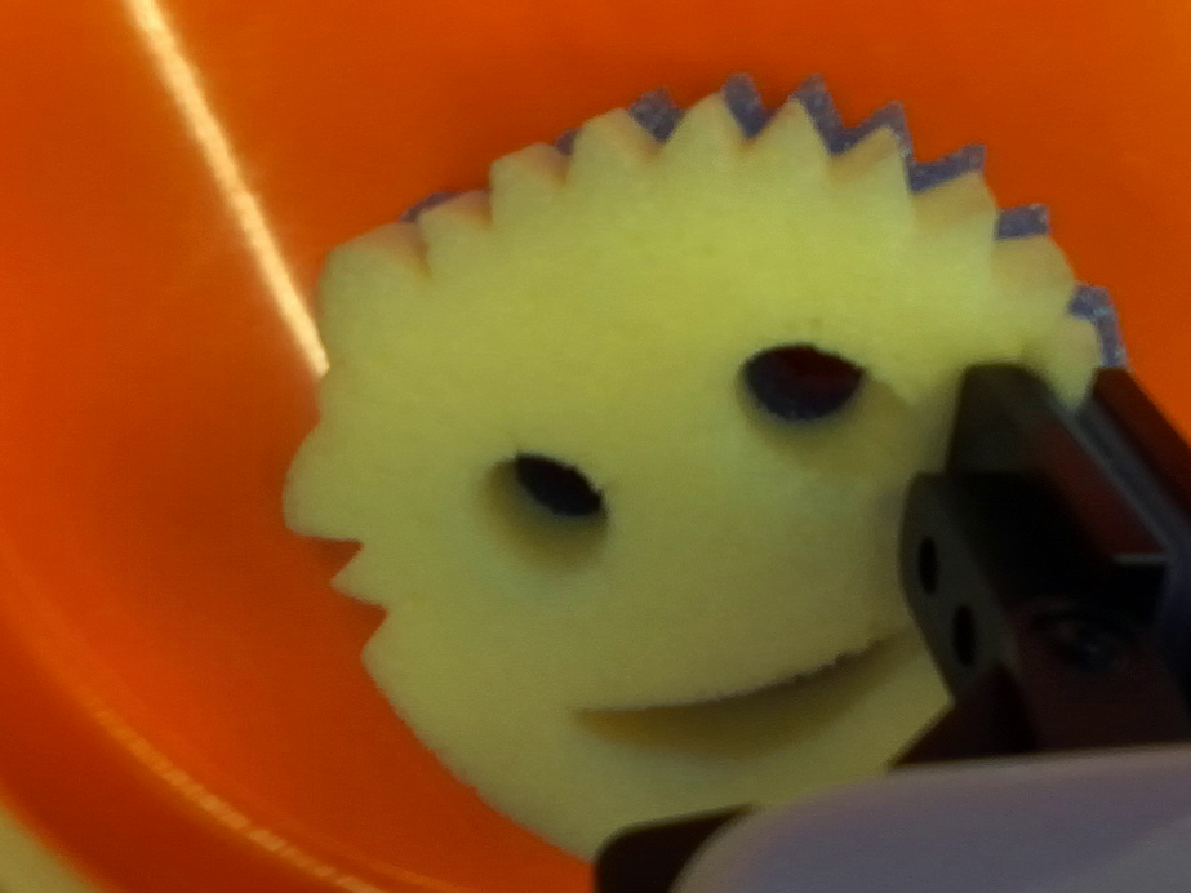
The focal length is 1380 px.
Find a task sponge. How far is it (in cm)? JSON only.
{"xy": [649, 547], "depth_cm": 16.7}
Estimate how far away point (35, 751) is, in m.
0.24
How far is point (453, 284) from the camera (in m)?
0.16
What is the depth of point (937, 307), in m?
0.15
